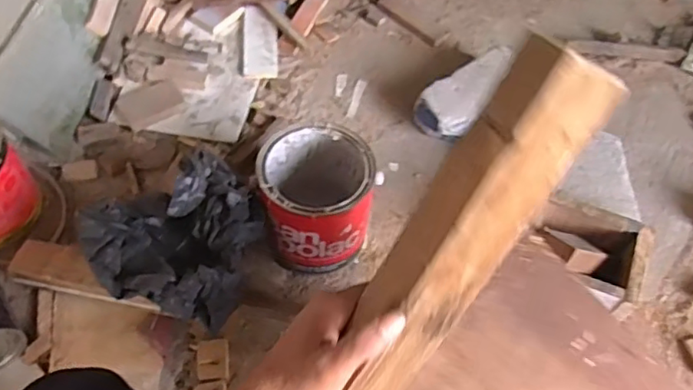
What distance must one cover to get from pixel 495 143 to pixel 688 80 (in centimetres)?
96.3

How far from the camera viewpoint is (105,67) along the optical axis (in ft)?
3.378

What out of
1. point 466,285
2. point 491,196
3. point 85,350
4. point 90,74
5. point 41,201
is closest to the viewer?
point 491,196

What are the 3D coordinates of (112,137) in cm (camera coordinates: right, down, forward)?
(-37.5, -8.8, 97.8)

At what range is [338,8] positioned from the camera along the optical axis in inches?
46.71

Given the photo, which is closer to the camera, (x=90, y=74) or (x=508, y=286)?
(x=508, y=286)

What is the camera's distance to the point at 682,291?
87.1cm

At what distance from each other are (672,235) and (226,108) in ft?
2.431

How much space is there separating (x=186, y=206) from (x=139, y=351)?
21.7 cm

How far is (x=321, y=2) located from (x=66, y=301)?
711mm

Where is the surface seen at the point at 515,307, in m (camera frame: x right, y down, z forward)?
(0.151, 0.102, 0.531)

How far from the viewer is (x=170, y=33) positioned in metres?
1.115

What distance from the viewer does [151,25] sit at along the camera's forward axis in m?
1.102

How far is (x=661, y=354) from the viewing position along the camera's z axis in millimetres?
811

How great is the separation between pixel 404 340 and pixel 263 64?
783mm

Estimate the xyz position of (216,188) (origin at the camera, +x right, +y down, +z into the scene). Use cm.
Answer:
(-16.2, -0.6, 75.0)

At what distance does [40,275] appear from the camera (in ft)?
2.617

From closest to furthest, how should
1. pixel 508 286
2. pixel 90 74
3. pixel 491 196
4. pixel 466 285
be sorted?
pixel 491 196
pixel 466 285
pixel 508 286
pixel 90 74

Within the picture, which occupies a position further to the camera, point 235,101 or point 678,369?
point 235,101

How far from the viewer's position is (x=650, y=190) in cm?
97.6

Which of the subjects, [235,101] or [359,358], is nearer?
[359,358]

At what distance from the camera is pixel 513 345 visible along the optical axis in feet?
1.696

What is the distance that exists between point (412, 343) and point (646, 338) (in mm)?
574
